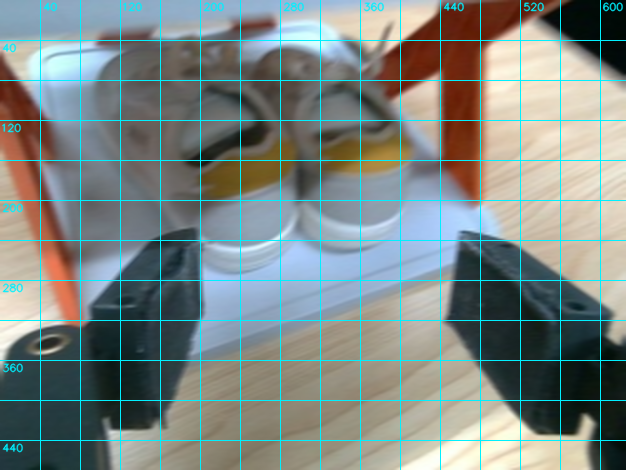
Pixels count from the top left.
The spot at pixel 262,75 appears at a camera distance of 9.2 in.
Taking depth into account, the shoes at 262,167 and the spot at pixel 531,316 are 5.1 in apart.
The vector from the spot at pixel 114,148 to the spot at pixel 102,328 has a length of 7.6 in.
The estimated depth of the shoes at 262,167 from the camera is 7.1 in.
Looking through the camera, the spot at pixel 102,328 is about 2.5 in away.
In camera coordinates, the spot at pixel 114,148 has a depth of 9.0 in.
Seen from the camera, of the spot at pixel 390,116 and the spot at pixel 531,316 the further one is the spot at pixel 390,116.
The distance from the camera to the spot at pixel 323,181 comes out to 7.9 in.
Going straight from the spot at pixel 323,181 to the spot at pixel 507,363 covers 5.3 in.
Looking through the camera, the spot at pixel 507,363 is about 3.2 in away.
